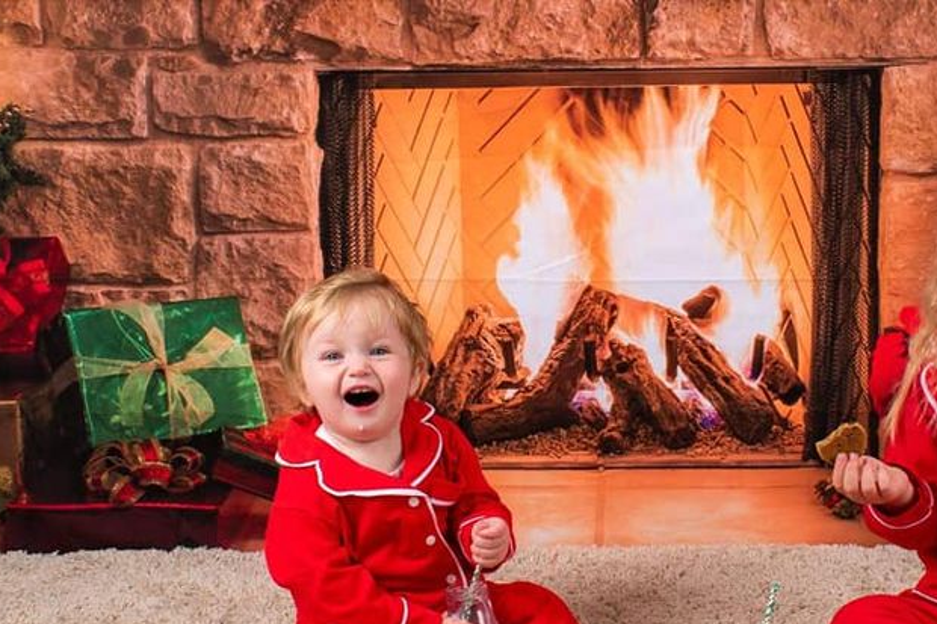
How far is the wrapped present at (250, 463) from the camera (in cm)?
288.3
